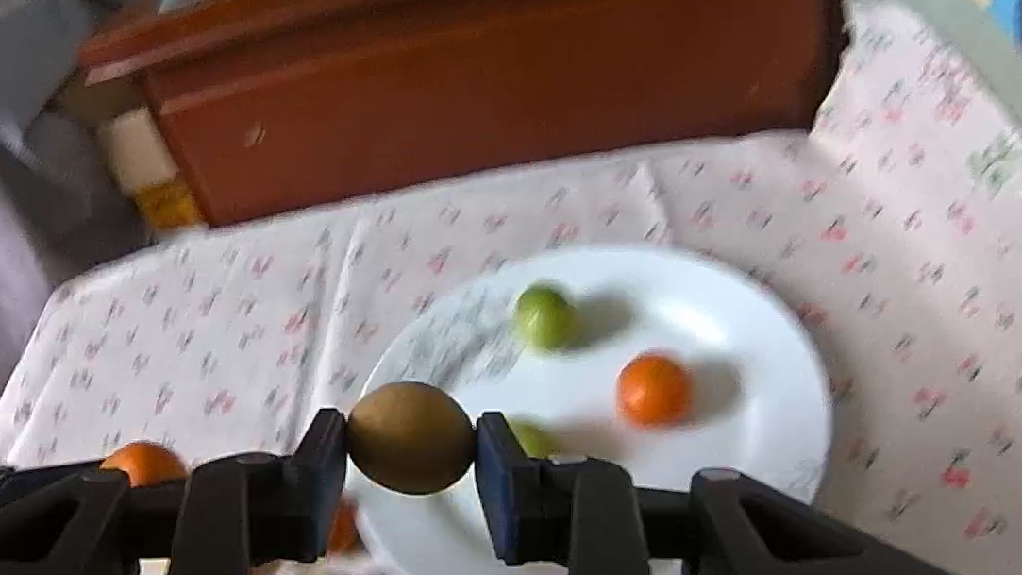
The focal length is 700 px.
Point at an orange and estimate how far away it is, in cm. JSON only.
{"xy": [654, 387], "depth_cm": 26.7}
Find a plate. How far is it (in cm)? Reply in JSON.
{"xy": [759, 417], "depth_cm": 26.2}
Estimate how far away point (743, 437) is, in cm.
26.0
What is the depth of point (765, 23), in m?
0.36
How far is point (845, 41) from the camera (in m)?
0.36
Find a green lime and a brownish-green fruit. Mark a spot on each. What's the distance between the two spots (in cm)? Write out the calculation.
Green lime: at (544, 314), depth ≈ 31.5 cm
Brownish-green fruit: at (408, 434), depth ≈ 13.1 cm
Difference across the image ≈ 6.3 cm
Depth difference = 31.5 - 13.1 = 18.4 cm
Straight-line distance = √(difference across the image² + depth difference²) = √(6.3² + 18.4²) = 19.4 cm
